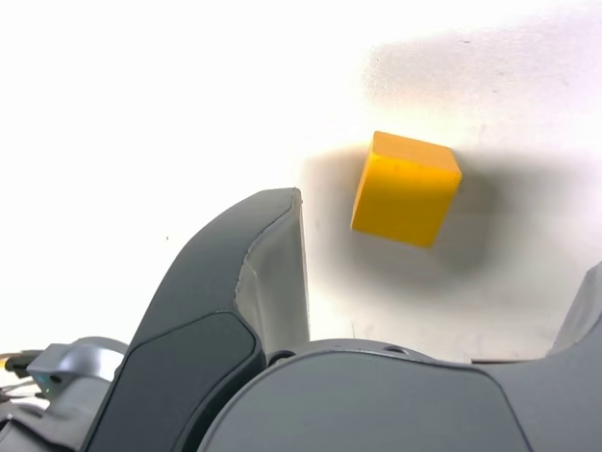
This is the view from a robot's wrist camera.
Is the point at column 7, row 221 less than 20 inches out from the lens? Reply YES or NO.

YES.

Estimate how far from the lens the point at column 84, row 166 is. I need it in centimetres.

~24.2 centimetres.

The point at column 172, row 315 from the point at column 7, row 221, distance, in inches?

~11.1 inches.

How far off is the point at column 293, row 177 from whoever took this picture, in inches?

~8.7 inches.

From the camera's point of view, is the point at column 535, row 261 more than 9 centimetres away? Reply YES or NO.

YES.

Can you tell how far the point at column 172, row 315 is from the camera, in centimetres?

~7.7 centimetres.

